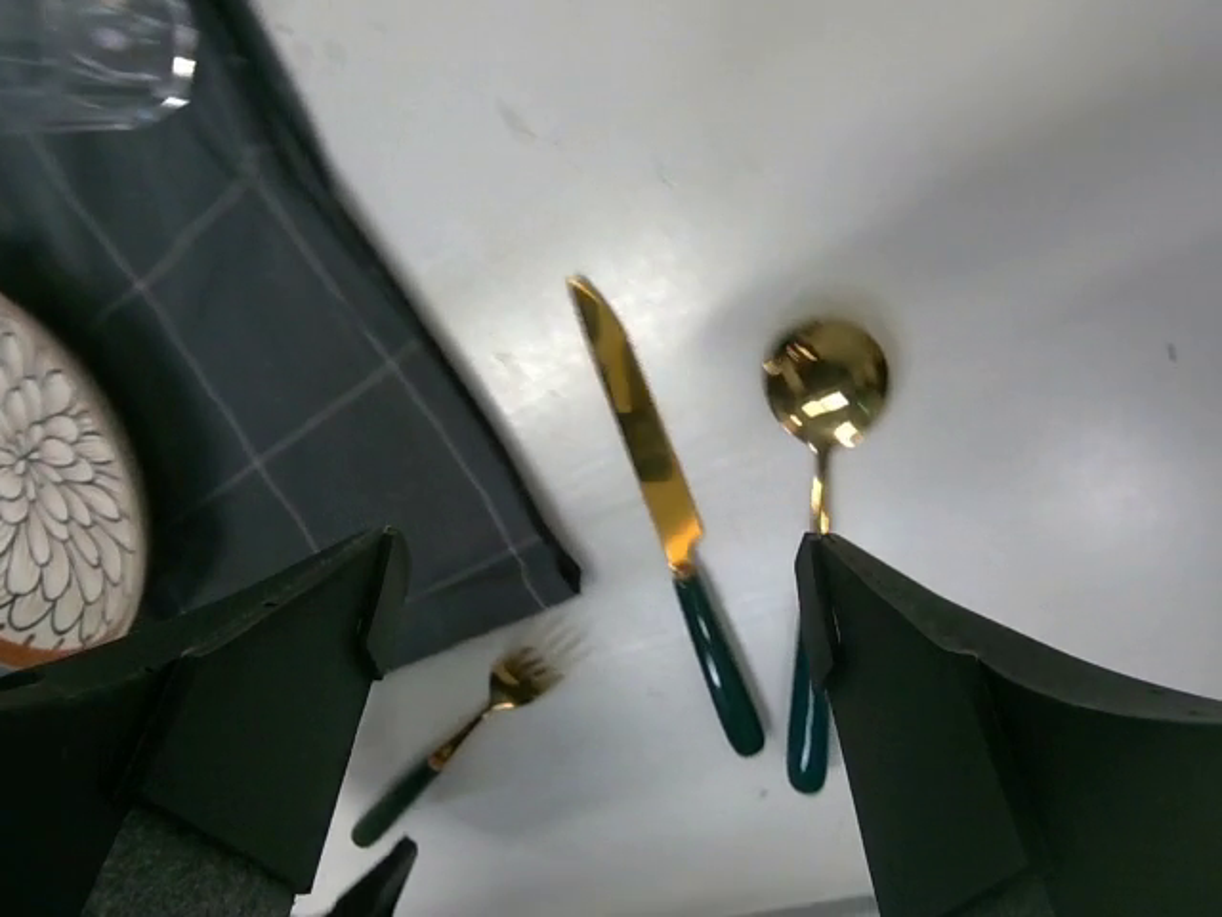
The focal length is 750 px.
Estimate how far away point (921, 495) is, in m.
0.252
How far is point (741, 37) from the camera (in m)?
0.223
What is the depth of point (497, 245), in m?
0.267
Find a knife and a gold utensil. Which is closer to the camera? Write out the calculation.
Knife: pixel (659, 476), depth ≈ 27.7 cm
Gold utensil: pixel (524, 677), depth ≈ 32.8 cm
Comparison: 27.7 < 32.8
Answer: knife
